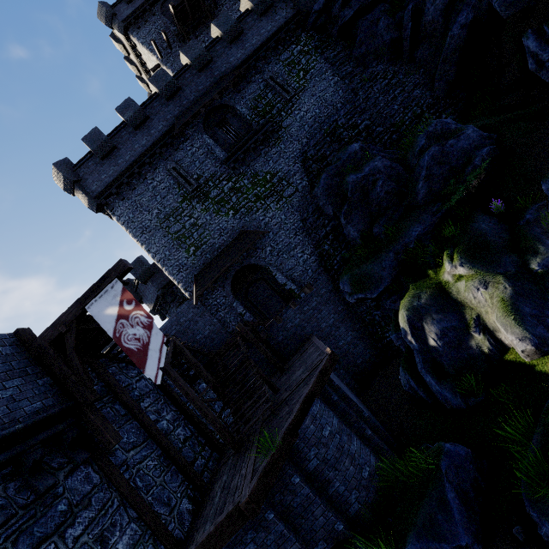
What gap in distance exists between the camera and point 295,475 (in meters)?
6.99

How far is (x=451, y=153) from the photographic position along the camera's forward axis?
41.5ft

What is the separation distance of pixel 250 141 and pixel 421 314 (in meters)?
14.9

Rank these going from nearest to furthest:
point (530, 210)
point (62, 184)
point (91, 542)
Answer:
1. point (91, 542)
2. point (530, 210)
3. point (62, 184)

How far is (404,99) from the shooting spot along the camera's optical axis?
18109 mm

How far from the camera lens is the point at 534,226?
31.1 feet

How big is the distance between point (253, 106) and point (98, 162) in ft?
36.9

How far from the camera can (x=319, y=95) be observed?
19.1m

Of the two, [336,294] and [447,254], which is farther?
[336,294]

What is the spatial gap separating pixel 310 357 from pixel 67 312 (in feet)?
29.4

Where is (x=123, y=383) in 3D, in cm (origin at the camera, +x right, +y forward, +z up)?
(-545, 995, -393)

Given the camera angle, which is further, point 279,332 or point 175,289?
point 175,289

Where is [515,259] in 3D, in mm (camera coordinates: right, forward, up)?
(7821, 8891, 486)

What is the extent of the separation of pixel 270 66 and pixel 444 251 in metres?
17.9

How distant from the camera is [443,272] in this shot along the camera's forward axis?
10.3m

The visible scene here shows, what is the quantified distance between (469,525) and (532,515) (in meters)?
1.31

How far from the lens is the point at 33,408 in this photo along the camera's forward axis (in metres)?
6.14

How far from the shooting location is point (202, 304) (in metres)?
17.6

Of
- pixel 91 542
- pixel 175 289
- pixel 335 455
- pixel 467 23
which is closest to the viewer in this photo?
pixel 91 542

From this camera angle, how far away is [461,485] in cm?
606

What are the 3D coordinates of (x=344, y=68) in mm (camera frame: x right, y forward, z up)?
(4859, 19078, 14338)

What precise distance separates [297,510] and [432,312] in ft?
24.2

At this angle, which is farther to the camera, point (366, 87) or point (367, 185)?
point (366, 87)
